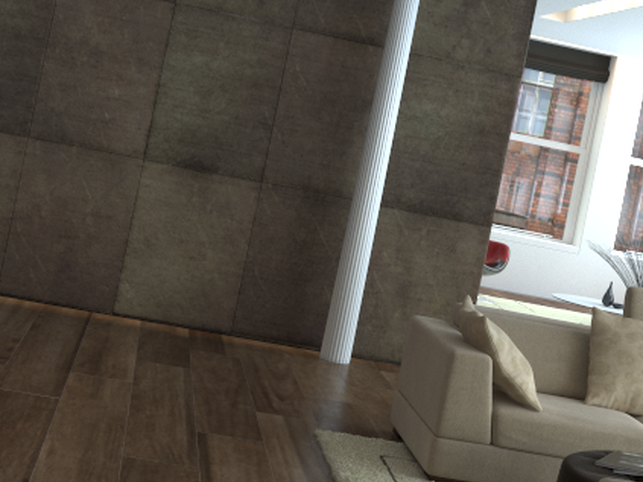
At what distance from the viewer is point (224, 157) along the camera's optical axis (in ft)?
28.2

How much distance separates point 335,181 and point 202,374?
6.34 feet

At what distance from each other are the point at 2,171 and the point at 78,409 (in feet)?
9.56

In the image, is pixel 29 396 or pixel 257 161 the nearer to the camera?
pixel 29 396

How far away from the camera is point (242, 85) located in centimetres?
855

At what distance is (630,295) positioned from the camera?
656cm

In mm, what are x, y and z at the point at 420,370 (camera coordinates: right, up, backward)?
(457, -591, -6240)

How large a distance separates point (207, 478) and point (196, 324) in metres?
3.47

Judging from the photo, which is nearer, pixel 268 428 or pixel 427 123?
pixel 268 428

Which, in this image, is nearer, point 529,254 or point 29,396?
point 29,396

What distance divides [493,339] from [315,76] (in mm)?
3289

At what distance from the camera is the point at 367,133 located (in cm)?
844

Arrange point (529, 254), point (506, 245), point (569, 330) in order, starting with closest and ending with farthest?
1. point (569, 330)
2. point (506, 245)
3. point (529, 254)

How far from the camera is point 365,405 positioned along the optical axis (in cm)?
728

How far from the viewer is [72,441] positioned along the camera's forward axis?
5.39m

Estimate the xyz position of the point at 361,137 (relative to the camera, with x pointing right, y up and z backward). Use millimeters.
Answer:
(256, 667, -8666)

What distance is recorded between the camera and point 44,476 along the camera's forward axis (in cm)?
485

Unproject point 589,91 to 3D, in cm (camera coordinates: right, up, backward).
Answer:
(324, 180, -1613)

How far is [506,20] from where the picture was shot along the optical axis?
28.5ft

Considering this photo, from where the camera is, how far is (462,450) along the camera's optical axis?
5764mm

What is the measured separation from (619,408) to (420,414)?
3.10 ft

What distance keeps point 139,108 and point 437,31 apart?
1970 mm

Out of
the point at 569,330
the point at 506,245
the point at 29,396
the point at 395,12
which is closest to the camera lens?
the point at 29,396
